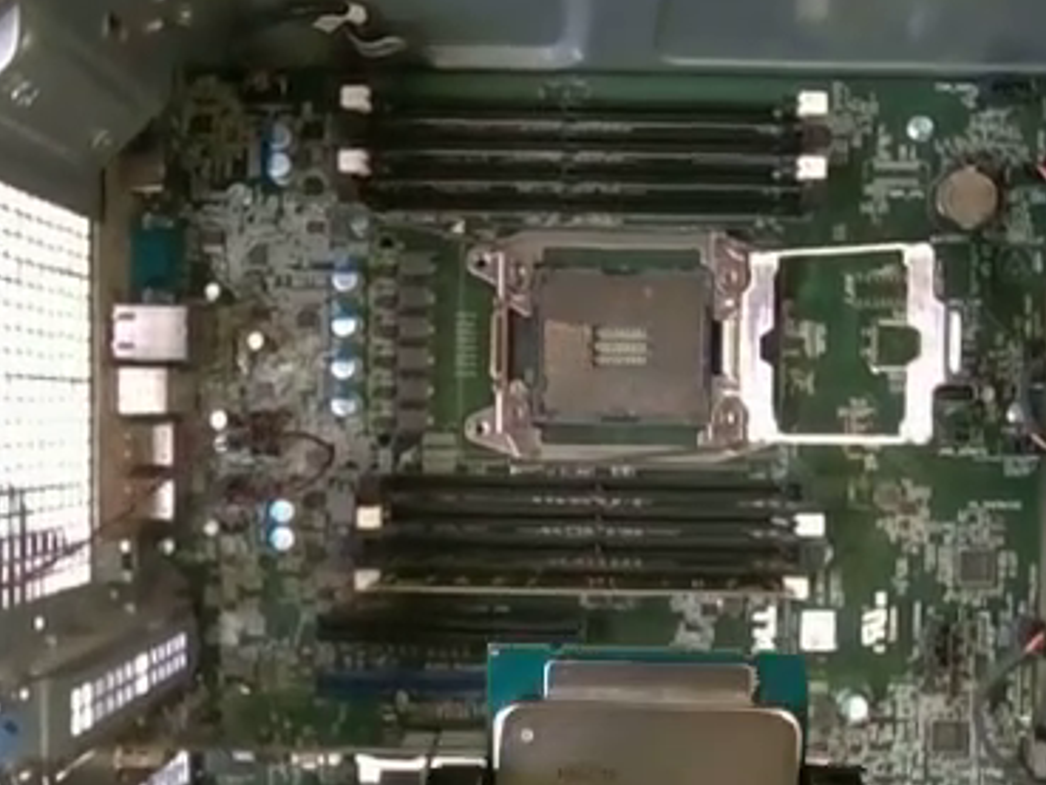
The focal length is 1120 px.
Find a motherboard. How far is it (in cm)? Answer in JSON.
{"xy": [616, 358], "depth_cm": 37.6}
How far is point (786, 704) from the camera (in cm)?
16.2
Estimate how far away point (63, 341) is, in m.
0.324
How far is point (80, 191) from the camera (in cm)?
32.9
